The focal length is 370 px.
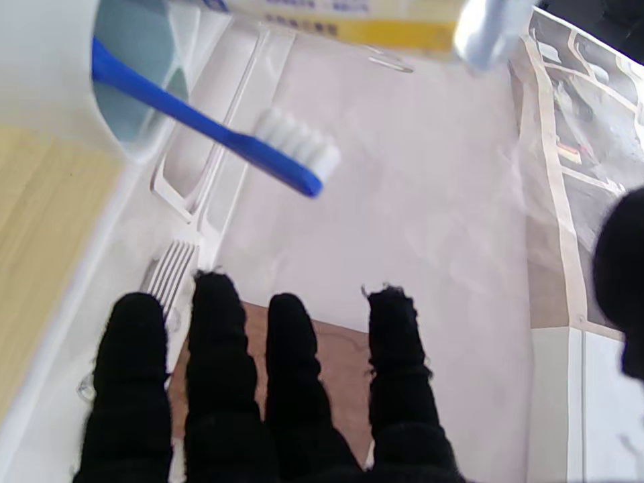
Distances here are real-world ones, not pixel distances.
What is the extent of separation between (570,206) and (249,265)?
62.0cm

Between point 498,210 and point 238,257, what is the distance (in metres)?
0.483

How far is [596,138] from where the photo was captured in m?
0.807

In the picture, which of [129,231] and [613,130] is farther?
[613,130]

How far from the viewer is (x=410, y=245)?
607mm

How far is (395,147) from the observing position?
0.666 meters

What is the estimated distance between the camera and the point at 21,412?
0.356 meters

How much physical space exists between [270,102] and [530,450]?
2.202ft

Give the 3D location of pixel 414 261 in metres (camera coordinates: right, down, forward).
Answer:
(0.153, 0.033, 0.599)

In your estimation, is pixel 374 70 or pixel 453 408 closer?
pixel 453 408

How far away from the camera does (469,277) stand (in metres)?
0.616

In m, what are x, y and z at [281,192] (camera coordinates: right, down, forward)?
(-0.063, -0.076, 0.575)

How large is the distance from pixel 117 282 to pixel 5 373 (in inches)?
5.75

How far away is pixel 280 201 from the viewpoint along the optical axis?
0.570 m

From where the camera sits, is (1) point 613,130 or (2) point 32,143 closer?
(2) point 32,143

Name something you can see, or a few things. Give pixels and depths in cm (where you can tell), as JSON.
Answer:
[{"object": "cup", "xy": [11, 66], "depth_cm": 10.4}, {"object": "toothbrush", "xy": [234, 141]}]

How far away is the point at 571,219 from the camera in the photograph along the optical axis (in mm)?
687

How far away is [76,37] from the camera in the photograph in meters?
0.097
